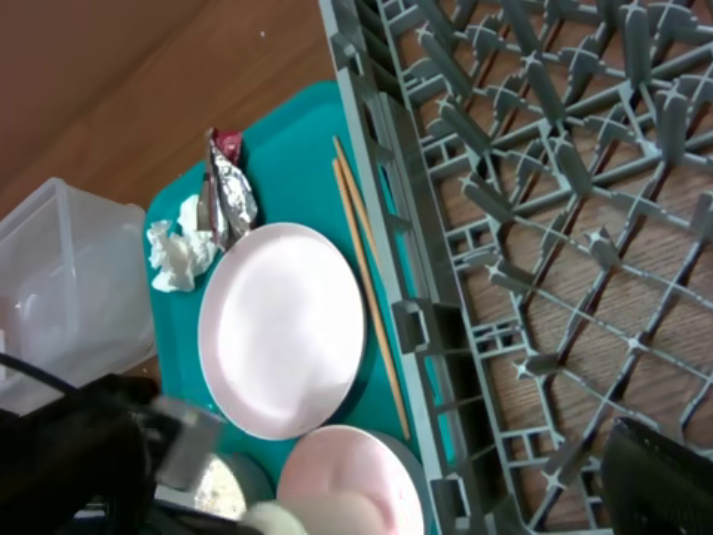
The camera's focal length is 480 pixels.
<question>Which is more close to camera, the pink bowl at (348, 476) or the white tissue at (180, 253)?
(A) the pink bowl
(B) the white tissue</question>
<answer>(A)</answer>
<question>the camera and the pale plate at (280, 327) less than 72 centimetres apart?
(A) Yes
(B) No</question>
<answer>(A)</answer>
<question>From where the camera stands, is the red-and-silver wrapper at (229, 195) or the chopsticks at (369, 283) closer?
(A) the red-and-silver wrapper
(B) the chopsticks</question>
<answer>(B)</answer>
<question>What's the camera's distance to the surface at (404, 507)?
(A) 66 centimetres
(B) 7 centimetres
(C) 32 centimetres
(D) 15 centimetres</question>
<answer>(C)</answer>
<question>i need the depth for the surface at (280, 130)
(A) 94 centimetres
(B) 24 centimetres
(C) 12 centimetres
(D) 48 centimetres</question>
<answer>(D)</answer>
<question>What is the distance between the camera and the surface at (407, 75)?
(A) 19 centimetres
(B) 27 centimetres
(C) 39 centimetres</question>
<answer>(C)</answer>
